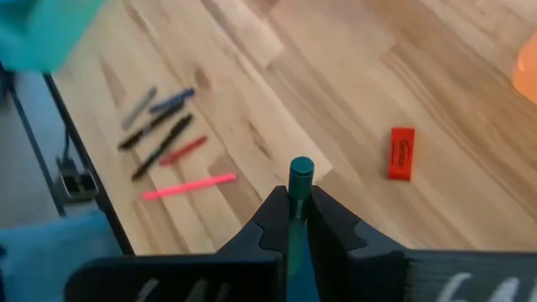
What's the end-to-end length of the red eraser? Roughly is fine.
close to 47 millimetres
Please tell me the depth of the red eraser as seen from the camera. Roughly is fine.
It's about 253 millimetres away.
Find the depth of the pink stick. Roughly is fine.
Somewhere near 354 millimetres.
